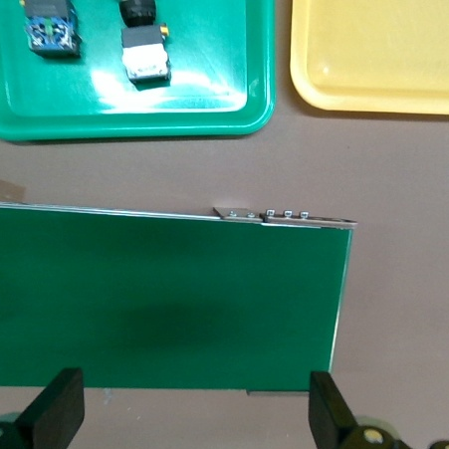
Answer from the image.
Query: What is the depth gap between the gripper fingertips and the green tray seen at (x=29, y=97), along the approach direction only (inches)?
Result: 7.6
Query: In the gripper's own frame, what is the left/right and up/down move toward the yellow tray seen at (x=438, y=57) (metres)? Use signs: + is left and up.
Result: [-0.215, 0.210]
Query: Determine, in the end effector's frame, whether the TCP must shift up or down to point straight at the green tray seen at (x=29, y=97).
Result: up
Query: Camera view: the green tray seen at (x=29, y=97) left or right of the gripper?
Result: left
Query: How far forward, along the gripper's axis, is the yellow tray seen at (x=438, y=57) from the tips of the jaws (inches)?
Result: 8.8
